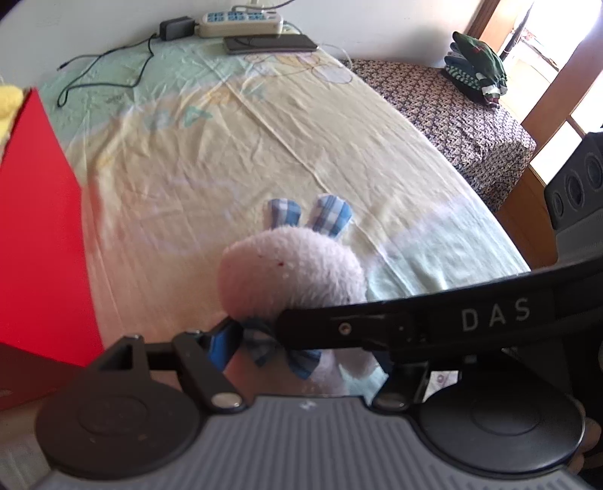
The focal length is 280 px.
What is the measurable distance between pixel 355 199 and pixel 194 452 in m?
0.258

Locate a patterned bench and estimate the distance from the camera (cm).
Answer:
[452, 120], 67.4 cm

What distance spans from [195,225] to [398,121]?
313 mm

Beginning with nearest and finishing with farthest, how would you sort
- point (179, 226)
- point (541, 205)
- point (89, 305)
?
point (89, 305) → point (179, 226) → point (541, 205)

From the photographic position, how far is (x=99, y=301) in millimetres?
176

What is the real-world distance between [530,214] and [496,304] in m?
1.444

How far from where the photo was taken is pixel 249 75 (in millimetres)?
352

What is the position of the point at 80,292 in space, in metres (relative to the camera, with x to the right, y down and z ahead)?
(-0.177, 0.032, 0.158)

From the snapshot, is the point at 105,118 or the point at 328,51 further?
the point at 328,51

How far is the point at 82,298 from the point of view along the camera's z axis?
16.0 cm

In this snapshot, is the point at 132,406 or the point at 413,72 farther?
the point at 413,72

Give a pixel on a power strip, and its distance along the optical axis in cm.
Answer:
[241, 22], 40.4 cm

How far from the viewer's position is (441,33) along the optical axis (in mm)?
791

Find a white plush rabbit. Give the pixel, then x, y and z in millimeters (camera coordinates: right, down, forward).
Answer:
(294, 267), at (-8, 8, 127)

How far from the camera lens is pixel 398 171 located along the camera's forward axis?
0.307 metres

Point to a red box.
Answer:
(34, 241)

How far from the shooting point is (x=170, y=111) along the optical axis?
0.289 metres

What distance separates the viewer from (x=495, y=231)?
0.978ft

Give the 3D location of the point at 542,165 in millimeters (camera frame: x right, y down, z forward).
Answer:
(1142, -416, 988)

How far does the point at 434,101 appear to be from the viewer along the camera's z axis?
2.334 feet

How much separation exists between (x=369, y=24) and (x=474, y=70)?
17.13 inches
